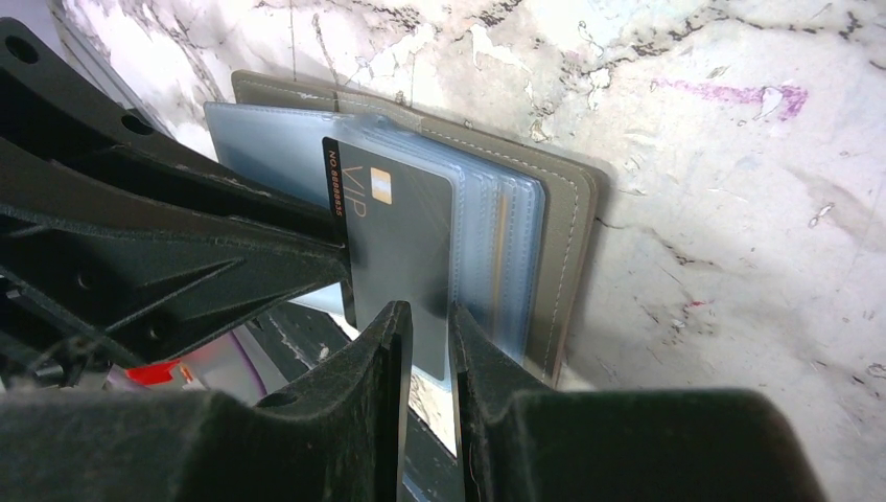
Counting only the direction the gripper points, the black credit card is ahead of the jaw tips by 2.5 centimetres.
The sideways correction needed to align the end effector with the black credit card is 1.3 centimetres to the left.
